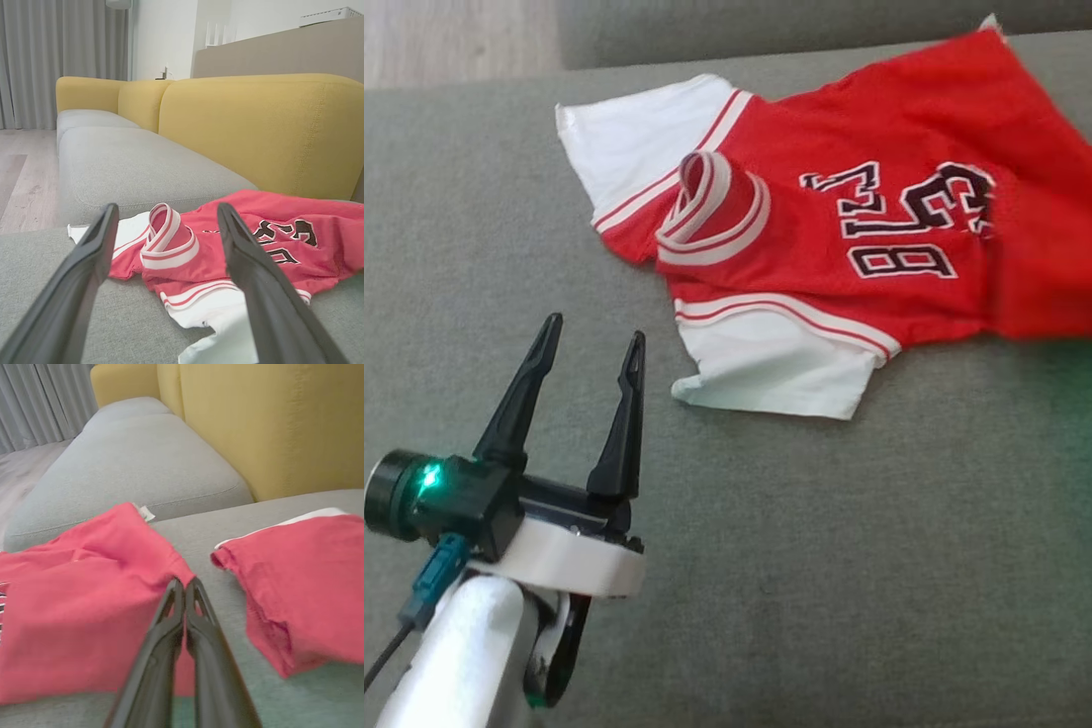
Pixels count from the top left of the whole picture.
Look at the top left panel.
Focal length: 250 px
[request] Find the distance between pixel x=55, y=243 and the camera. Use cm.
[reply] 31.9
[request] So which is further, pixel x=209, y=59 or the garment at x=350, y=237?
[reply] pixel x=209, y=59
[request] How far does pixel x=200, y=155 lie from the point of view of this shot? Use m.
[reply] 1.051
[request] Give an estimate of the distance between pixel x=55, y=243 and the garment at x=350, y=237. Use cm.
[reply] 36.3
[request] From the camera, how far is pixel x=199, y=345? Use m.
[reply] 0.187
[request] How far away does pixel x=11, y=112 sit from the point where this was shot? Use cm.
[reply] 299.2
